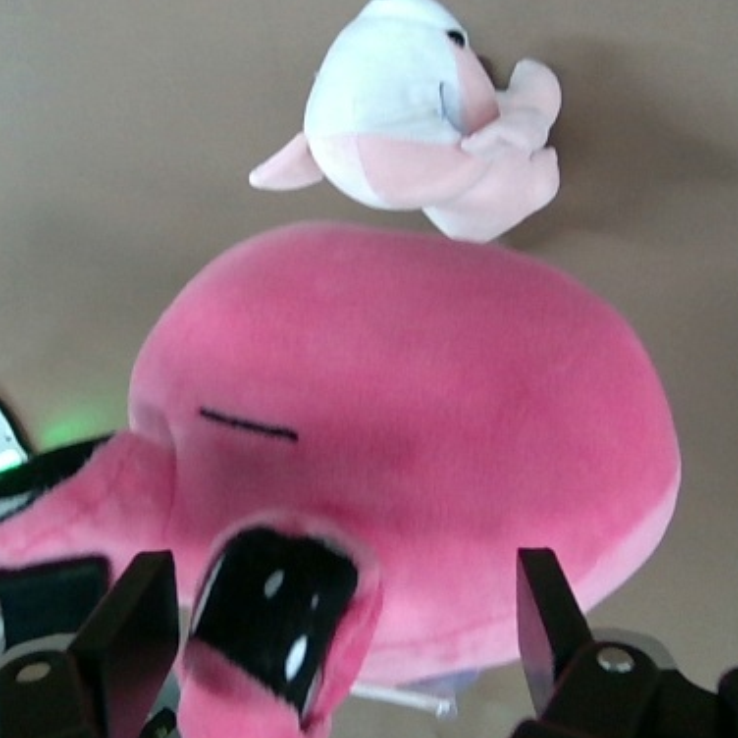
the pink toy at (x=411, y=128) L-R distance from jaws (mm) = 21 to the right
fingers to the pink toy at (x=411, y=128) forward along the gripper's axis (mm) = 221
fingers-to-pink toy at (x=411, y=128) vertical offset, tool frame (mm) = 118 up
